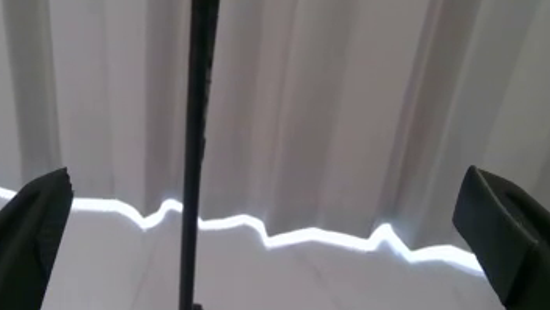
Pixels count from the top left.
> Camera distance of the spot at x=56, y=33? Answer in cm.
117
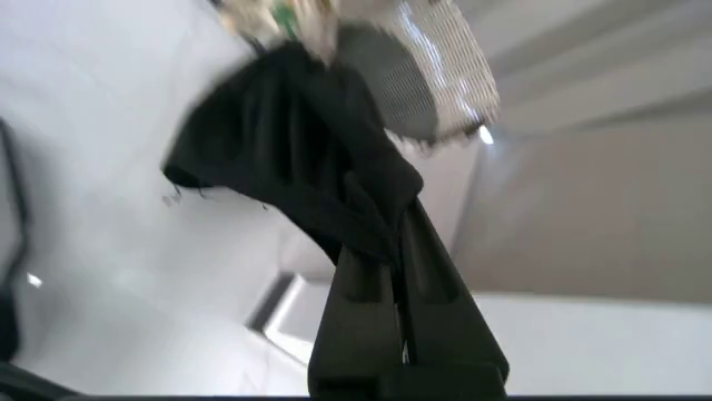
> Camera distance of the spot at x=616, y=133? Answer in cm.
126
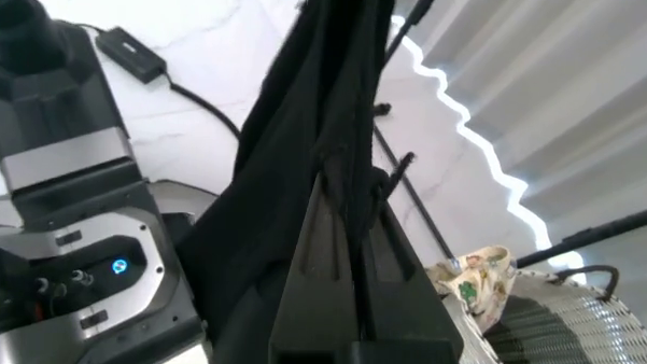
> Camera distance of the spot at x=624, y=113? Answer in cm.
108
